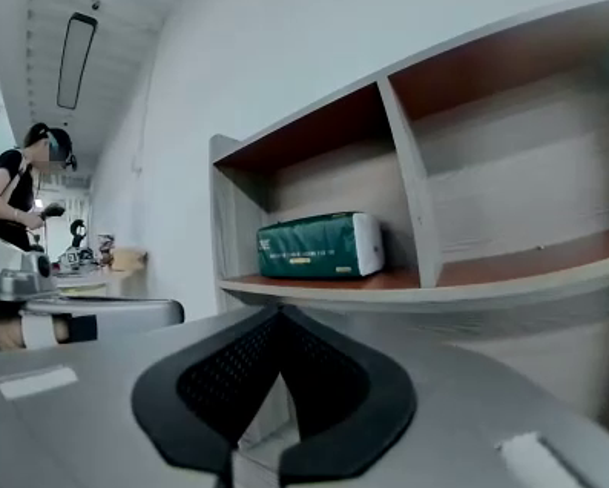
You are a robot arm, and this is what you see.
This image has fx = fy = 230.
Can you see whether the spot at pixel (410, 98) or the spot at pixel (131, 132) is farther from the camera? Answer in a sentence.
The spot at pixel (131, 132) is the farther one.
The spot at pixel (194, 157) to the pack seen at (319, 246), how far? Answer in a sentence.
It comes to 599 mm.
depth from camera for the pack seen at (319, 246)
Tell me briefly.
Maybe 281 mm.
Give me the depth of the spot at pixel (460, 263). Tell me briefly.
Roughly 266 mm from the viewpoint.
